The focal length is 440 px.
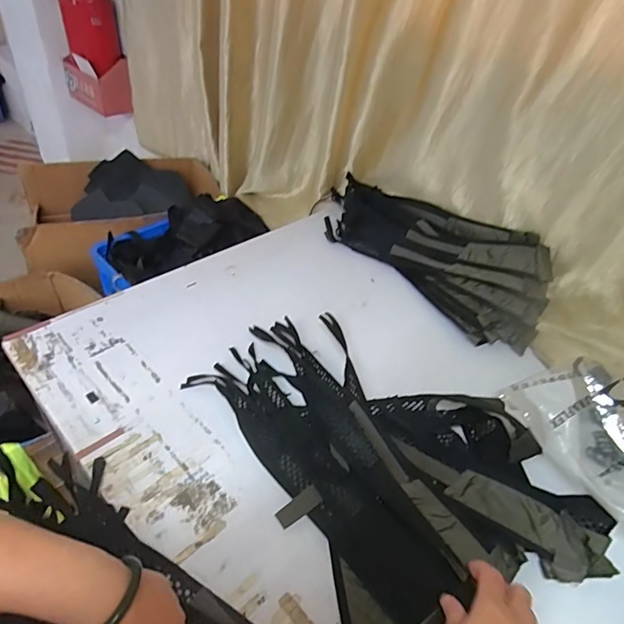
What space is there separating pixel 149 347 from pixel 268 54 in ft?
2.834

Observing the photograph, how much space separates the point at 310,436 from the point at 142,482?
0.217m

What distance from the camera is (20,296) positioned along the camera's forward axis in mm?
1135

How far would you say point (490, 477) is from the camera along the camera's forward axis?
1.808 ft

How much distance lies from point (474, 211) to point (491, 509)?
65.6cm

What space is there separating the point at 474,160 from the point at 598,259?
1.013 feet

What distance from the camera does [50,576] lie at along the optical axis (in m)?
0.330

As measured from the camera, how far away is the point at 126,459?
563mm

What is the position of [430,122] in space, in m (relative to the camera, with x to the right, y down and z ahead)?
(0.252, -0.402, 0.937)

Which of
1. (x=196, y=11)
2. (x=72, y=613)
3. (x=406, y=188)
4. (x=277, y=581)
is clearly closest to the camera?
(x=72, y=613)

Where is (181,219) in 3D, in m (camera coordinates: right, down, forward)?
(-0.354, -0.252, 1.196)

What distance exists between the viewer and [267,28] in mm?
1106

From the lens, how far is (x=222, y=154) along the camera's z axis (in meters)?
1.409

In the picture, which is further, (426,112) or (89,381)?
(426,112)

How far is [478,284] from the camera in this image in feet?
2.824

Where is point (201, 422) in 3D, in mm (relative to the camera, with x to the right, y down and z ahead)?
(-155, 155, 619)

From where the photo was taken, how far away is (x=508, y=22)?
78.0cm

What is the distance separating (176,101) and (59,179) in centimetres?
46.4

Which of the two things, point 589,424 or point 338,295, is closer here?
point 589,424

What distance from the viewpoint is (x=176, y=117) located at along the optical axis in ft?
5.038

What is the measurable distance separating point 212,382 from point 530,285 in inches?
24.36

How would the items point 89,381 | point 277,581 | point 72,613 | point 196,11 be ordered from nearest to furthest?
point 72,613
point 277,581
point 89,381
point 196,11

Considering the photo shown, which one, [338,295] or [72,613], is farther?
[338,295]
